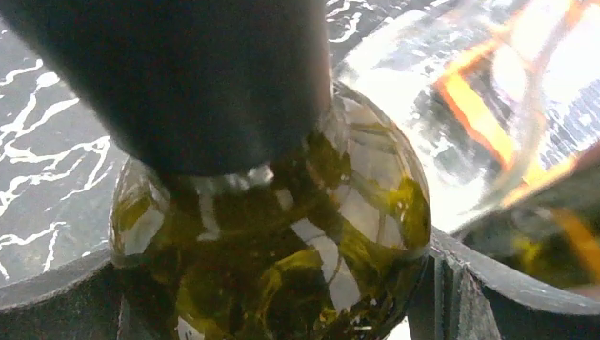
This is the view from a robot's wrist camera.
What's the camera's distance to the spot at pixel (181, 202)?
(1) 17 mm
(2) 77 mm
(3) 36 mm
2
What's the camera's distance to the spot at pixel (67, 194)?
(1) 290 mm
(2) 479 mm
1
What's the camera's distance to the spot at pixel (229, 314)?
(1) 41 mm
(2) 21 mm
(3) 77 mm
3
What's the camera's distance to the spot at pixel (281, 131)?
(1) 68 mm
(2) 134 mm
1
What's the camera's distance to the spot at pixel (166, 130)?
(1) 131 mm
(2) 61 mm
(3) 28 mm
2
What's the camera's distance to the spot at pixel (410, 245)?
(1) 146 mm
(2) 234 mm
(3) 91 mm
3
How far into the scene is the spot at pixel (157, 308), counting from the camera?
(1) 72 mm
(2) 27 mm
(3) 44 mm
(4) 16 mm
1
